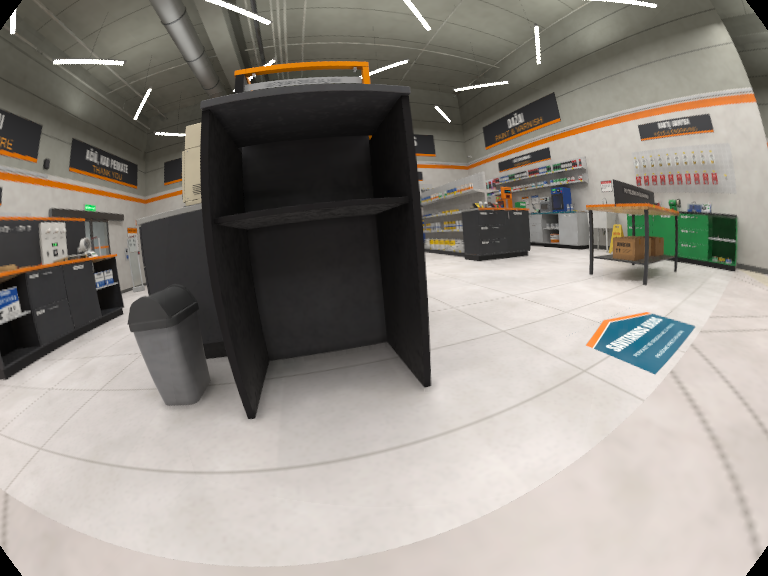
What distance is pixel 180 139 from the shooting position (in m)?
7.12

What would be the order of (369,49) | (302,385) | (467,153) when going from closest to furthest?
(302,385), (369,49), (467,153)

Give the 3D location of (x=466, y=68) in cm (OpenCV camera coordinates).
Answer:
(289.5, -770.4, 735.6)

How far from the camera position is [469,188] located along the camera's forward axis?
4838 millimetres

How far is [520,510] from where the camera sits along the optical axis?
0.43 meters

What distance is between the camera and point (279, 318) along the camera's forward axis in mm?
1361

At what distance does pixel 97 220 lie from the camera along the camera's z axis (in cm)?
446.3

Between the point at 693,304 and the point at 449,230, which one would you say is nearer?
the point at 693,304

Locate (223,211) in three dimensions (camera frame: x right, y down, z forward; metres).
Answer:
(-0.582, -0.278, 0.870)

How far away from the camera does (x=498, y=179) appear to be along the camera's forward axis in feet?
27.41

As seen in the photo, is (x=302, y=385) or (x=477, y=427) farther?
(x=302, y=385)

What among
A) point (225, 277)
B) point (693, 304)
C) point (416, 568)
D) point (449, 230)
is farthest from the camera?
point (449, 230)

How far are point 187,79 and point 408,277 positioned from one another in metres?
9.91

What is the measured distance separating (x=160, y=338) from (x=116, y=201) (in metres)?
8.98

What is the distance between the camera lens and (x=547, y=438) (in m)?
0.64

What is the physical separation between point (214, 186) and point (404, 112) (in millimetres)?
695

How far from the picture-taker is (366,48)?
6.15m

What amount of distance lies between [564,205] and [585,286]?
4668mm

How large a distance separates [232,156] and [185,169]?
0.56m

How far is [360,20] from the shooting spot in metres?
4.78

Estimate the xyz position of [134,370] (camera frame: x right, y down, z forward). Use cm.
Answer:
(-156.8, 51.8, 119.9)

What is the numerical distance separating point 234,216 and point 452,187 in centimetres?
591.1

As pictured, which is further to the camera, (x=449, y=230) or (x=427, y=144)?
(x=427, y=144)
